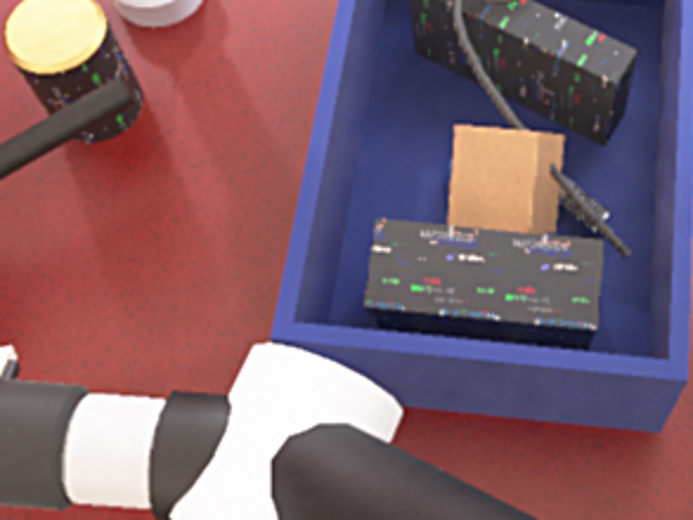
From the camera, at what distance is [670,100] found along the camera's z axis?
80.4 cm

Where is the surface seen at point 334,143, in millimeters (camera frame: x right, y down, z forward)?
(-8, -82, 792)

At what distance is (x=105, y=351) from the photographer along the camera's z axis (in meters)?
0.854

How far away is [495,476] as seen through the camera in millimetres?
781

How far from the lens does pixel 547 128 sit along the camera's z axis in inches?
34.86

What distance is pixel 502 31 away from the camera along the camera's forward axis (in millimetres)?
821

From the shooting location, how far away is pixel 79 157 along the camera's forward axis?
3.037ft

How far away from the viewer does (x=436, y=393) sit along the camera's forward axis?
770 millimetres

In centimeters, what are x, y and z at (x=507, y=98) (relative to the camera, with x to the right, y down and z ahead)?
(13.0, -13.2, 89.9)

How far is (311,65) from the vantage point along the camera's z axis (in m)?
0.938

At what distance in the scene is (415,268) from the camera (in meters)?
0.741

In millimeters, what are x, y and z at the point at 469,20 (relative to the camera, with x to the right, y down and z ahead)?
(92, -181, 835)
